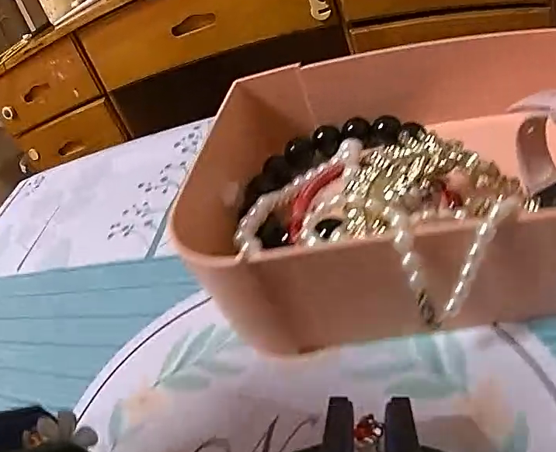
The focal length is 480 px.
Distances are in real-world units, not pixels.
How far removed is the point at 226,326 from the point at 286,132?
0.108 m

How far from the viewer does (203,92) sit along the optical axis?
870 millimetres

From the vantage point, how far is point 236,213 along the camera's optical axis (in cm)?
19.8

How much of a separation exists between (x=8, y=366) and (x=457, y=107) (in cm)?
27.0

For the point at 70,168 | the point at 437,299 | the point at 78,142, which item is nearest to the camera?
the point at 437,299

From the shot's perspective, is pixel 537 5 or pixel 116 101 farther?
pixel 116 101

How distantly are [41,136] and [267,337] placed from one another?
104.7cm

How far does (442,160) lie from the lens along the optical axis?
0.550 feet

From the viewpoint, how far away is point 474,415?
12.0 cm

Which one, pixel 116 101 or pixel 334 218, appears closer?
pixel 334 218

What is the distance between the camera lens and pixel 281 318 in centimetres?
14.7

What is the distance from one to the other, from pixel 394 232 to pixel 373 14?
2.209ft

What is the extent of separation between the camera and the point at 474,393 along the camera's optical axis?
0.409 feet

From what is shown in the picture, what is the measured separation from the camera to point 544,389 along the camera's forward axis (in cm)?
11.6

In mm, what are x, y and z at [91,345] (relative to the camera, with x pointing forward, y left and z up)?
(206, 89, -53)

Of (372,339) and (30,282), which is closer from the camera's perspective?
(372,339)

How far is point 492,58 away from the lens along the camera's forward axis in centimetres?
19.7

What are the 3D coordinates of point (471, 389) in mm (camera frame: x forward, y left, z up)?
(126, -57, -48)

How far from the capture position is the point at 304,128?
0.240 meters

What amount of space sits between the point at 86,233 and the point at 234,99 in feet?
0.430

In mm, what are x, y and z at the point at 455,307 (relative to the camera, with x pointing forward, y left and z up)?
(125, -50, -23)

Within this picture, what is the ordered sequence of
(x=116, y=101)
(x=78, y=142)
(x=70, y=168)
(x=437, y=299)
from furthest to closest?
(x=78, y=142)
(x=116, y=101)
(x=70, y=168)
(x=437, y=299)

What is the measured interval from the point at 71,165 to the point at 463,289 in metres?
0.354
